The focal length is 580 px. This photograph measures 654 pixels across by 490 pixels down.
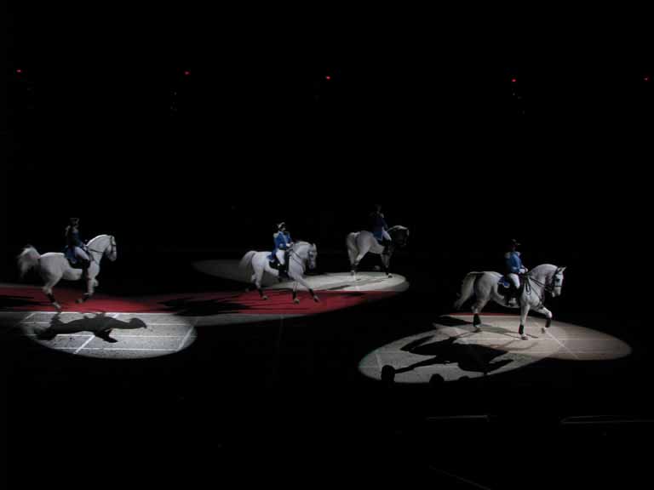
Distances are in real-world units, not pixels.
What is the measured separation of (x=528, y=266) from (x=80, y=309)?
12.5 m

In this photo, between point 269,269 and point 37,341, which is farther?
point 269,269

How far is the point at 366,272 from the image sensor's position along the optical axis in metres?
16.9

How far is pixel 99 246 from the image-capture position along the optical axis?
39.4ft

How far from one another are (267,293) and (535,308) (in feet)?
20.0

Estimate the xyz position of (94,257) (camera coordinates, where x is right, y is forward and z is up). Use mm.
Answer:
(-4833, 11969, -256)

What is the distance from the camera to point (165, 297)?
13.0 m

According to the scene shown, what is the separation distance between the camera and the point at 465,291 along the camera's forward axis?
424 inches

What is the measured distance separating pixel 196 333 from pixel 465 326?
5117 mm

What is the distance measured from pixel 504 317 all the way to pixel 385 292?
10.0 feet

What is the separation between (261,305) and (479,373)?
5.28 meters

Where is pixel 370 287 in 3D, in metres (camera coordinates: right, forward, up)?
(1.09, 14.67, -1.07)

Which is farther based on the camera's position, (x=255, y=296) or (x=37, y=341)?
(x=255, y=296)

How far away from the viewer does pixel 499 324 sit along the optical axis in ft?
37.7

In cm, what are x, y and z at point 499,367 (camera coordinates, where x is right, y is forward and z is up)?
(268, 897, -190)

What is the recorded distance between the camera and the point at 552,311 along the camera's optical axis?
41.5 feet

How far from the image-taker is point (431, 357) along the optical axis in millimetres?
9344

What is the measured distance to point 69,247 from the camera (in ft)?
37.9

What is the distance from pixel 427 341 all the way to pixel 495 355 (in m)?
1.20

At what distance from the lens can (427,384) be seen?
8.02 m

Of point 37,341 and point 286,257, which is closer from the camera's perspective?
point 37,341
